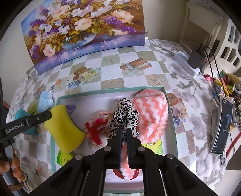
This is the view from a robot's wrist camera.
Would you say the black-and-white spotted scrunchie at (125,116) lies more than 10cm from where the camera is? Yes or no?
=> Yes
More than 10cm between the camera and the shallow box at (86,106)? Yes or no?
=> Yes
Find the real distance, not the image one, between the shallow box at (86,106) and the orange-and-white fluffy cloth at (150,111).
=> My estimate is 16.3cm.
I want to know how far the black-and-white spotted scrunchie at (125,116) is from point (189,64).
=> I'd say 29.3cm.
what depth is the orange-and-white fluffy cloth at (150,111) at
=> Looks like 15.4cm.
How far is point (104,121) away from point (185,110)?
=> approx 20.5cm
Depth check: which is nearer the camera, point (136,81) or point (104,121)?
=> Point (104,121), I think.
